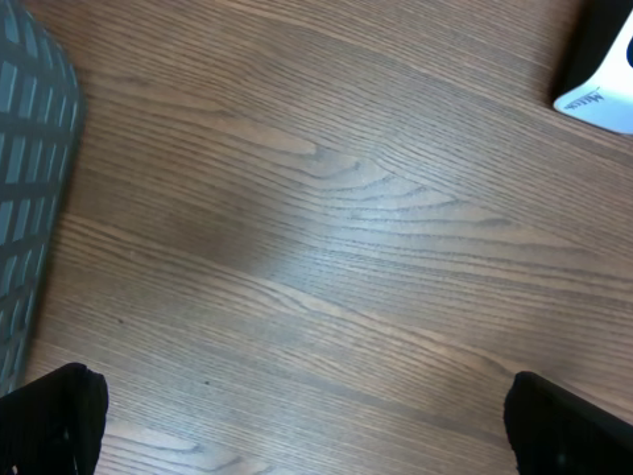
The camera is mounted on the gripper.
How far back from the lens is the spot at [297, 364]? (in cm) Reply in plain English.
The depth is 38.0 cm.

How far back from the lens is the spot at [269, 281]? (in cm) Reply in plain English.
The depth is 36.9 cm.

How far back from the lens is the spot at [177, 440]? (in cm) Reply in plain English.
The depth is 37.5 cm.

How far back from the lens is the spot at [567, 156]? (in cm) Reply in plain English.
The depth is 38.8 cm.

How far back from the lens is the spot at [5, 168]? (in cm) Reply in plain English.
The depth is 21.7 cm.

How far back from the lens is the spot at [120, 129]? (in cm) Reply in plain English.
The depth is 34.1 cm.

